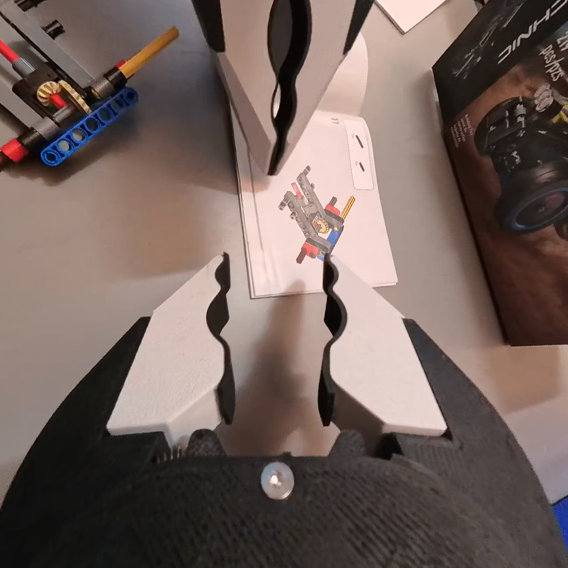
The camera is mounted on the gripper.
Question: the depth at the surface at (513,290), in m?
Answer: approximately 0.213 meters

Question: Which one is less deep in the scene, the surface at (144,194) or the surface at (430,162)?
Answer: the surface at (144,194)

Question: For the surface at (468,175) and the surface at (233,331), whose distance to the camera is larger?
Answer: the surface at (468,175)

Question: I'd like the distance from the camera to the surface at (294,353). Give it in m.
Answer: approximately 0.163 meters

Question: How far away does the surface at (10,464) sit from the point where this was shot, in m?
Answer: approximately 0.111 meters

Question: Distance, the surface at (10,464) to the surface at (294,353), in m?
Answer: approximately 0.130 meters

